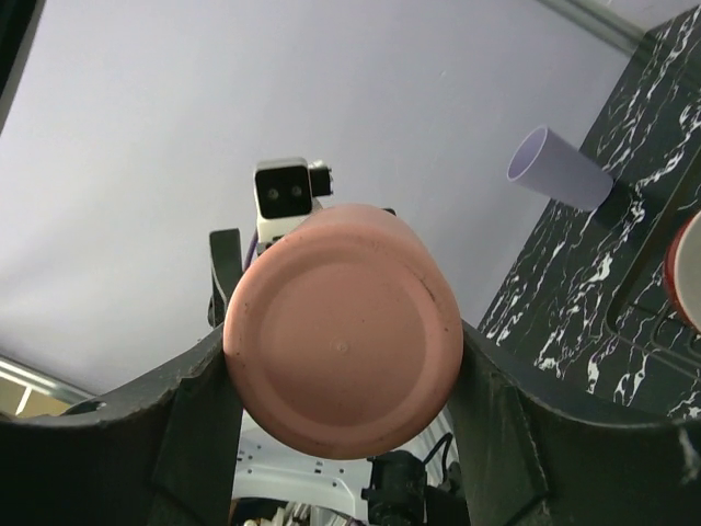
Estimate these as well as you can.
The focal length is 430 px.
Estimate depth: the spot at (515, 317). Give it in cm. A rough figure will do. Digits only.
69
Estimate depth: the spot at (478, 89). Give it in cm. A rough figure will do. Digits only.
74
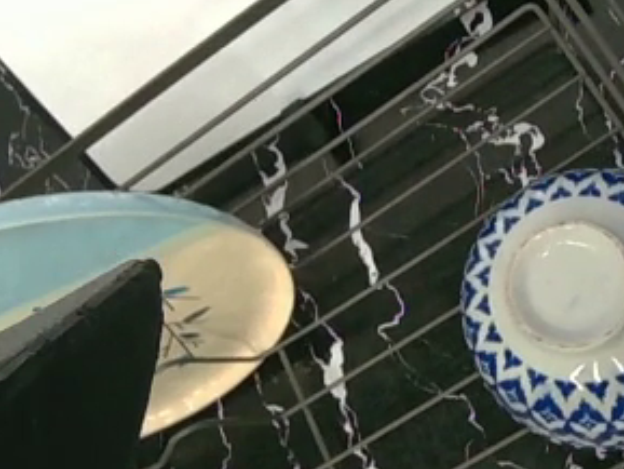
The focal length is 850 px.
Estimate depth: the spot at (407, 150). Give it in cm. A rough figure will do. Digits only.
43
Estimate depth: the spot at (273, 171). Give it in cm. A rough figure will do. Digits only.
46
